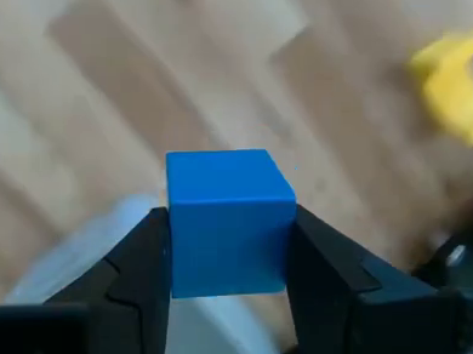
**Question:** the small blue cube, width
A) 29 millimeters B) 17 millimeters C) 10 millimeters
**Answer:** A) 29 millimeters

